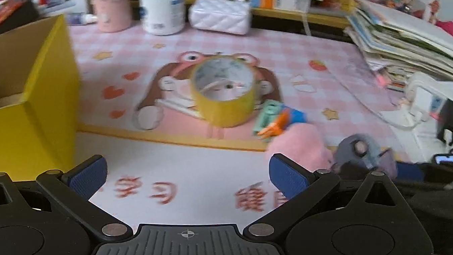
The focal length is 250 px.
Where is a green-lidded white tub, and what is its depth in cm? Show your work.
Pixel: (160, 7)
Edge pixels: (140, 10), (185, 6)
Apparent span = sqrt((185 - 140)^2 + (10 - 6)^2) = 45 px
Actual span: about 9.6 cm
Distance = focal length * actual span / apparent span = 250 * 9.6 / 45 = 53.3 cm
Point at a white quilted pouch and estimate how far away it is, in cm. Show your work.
Pixel: (220, 13)
Edge pixels: (189, 9), (251, 17)
Apparent span = sqrt((251 - 189)^2 + (17 - 9)^2) = 63 px
Actual span: about 13.2 cm
Distance = focal length * actual span / apparent span = 250 * 13.2 / 63 = 52.4 cm
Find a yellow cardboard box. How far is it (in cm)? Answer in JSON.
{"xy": [30, 106], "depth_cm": 17.1}
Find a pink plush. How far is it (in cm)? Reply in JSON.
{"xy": [298, 146], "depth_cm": 22.1}
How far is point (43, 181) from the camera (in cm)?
8.2
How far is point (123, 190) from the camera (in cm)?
24.2
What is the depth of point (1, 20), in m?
0.561
